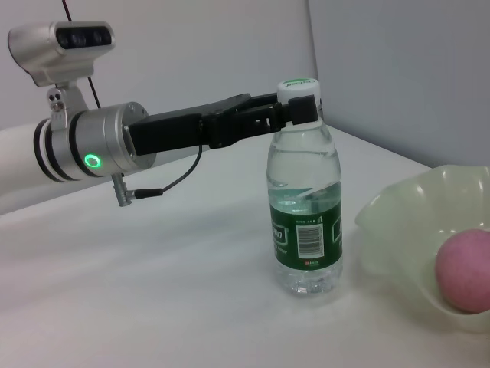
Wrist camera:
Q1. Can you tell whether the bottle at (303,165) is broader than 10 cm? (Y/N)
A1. N

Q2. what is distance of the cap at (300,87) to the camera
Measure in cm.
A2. ~33.3 cm

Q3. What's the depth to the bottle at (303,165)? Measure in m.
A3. ~0.360 m

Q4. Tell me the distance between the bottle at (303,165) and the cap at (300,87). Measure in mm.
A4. ~61 mm

